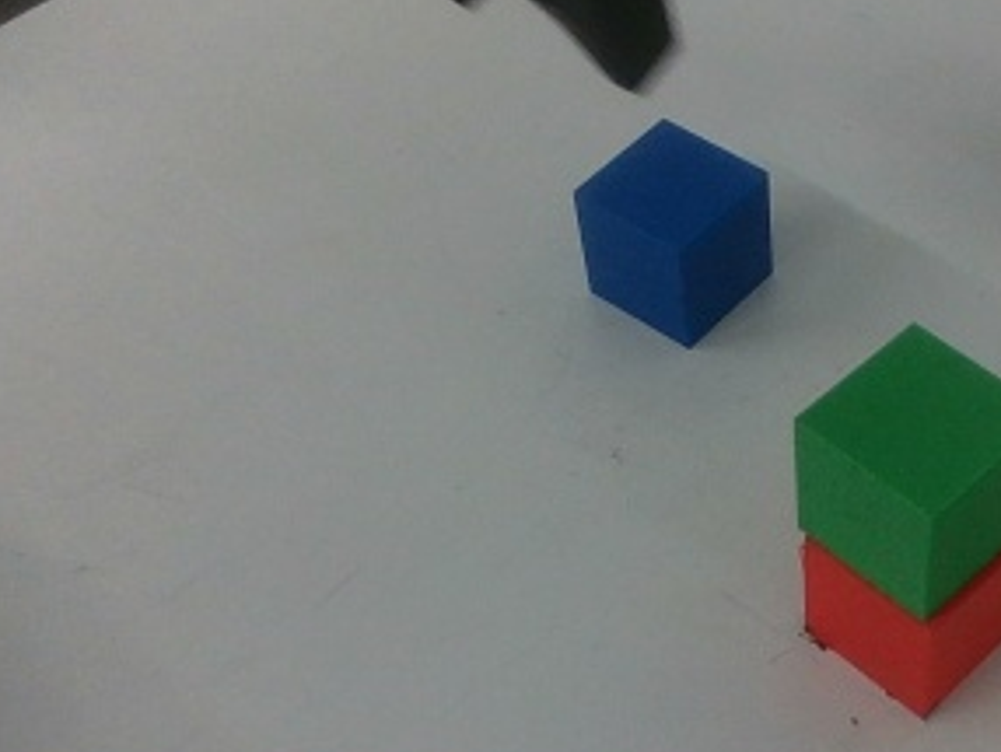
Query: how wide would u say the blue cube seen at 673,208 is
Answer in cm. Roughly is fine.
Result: 7 centimeters.
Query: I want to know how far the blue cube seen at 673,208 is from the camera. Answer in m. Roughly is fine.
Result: 0.55 meters.
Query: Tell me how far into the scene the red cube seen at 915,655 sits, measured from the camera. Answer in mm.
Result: 462 millimeters.
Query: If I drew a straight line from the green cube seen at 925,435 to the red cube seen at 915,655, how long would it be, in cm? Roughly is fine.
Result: 8 centimeters.
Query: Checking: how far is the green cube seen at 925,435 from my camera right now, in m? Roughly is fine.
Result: 0.42 meters.
